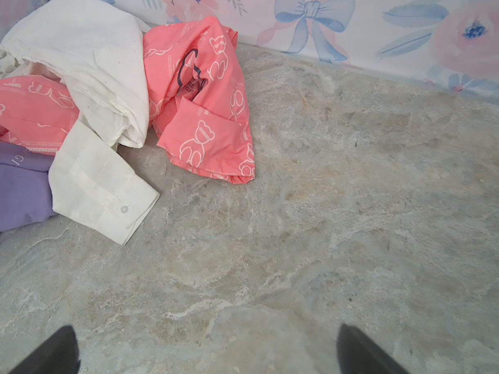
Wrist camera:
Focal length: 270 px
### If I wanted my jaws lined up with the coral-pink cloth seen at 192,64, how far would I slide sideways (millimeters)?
20 millimeters left

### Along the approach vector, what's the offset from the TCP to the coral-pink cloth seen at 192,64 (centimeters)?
38.8 centimeters

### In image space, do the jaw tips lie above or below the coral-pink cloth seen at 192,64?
below

